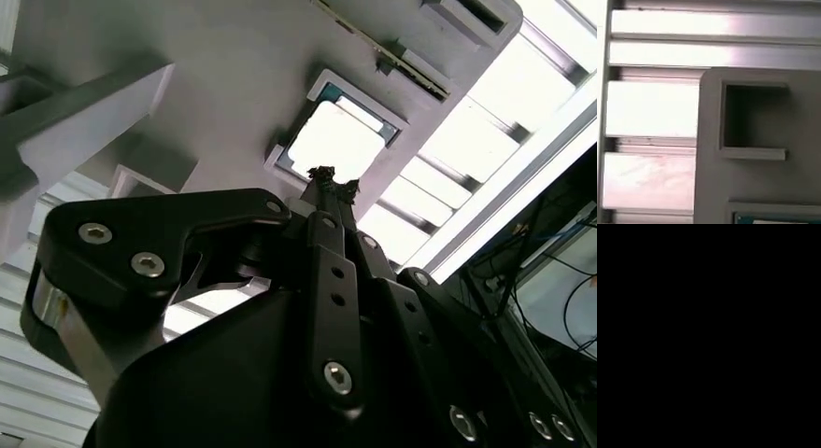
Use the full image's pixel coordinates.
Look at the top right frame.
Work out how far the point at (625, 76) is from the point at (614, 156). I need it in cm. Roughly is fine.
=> 5
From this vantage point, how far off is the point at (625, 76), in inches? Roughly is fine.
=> 10
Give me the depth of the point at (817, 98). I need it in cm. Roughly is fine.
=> 23
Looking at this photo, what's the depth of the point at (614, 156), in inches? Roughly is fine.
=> 10
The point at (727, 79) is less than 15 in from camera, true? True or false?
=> True
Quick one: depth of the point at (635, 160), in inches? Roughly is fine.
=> 10
